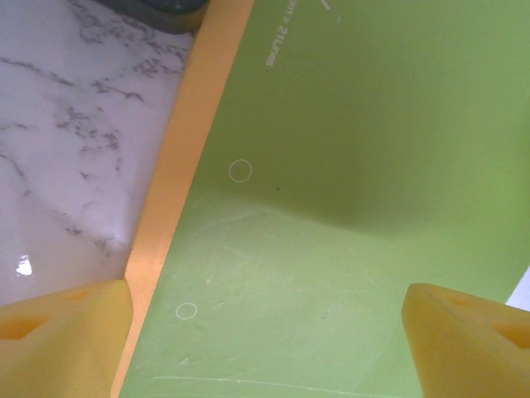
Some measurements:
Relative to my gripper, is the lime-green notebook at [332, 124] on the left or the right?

Right.

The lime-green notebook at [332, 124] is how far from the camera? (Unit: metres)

0.09 m.

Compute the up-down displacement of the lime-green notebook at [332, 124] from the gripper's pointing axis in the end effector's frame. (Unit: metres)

0.05 m up.

